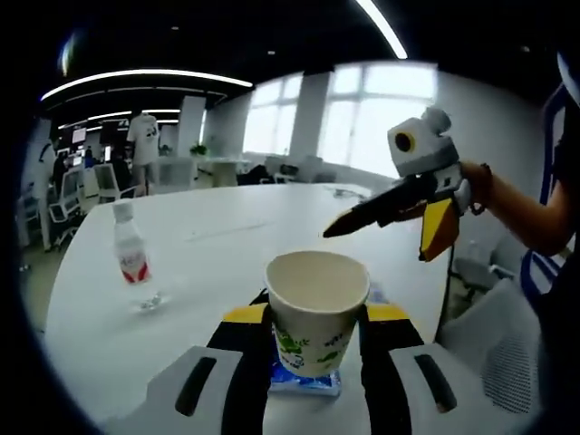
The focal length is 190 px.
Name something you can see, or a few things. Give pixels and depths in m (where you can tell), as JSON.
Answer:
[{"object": "desk", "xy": [199, 263], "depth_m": 0.367}, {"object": "paper cup", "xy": [316, 309]}, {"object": "blue packet", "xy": [304, 380], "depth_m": 0.162}]

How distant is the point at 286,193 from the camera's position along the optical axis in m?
1.112

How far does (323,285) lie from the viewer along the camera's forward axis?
0.109 metres

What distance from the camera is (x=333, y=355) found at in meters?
0.102

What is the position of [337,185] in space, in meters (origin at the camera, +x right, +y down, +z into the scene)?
(0.265, -0.361, 1.789)

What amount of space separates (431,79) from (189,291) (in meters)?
2.979

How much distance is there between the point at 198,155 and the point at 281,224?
326.0 centimetres

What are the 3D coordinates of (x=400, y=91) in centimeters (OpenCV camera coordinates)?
(120.8, -175.6, 192.1)

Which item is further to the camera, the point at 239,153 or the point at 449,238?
the point at 239,153

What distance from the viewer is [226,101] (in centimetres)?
461.2

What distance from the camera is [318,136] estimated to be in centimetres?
289.6

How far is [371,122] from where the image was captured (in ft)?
7.584

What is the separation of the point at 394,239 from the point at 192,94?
6055 millimetres

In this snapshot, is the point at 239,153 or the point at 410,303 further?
the point at 239,153

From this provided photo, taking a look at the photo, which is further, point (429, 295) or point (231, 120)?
point (231, 120)

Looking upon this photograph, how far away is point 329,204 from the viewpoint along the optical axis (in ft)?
3.403

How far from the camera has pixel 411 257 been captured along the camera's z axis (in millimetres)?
562

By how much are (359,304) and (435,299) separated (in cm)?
40.7
